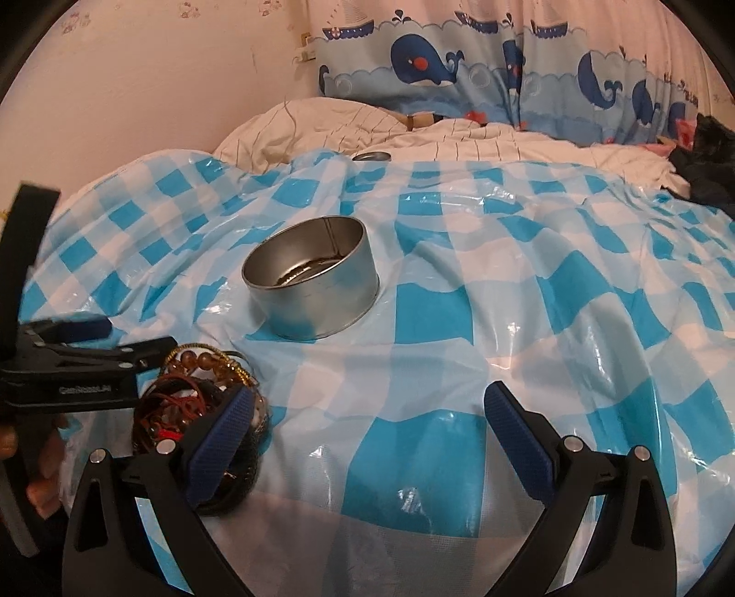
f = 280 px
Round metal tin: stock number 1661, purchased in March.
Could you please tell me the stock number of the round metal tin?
1661
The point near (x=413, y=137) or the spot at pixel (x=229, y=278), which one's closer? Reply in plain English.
Looking at the spot at pixel (x=229, y=278) and the point near (x=413, y=137), the camera sits closer to the spot at pixel (x=229, y=278).
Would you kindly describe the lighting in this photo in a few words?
Dim indoor light with glossy reflections
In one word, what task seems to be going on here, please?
Grasping
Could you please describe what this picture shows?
A gripper holds a bundle of beaded bracelets and bangles over a blue and white checked plastic sheet, with a round metal tin nearby and a whale-patterned curtain in the background.
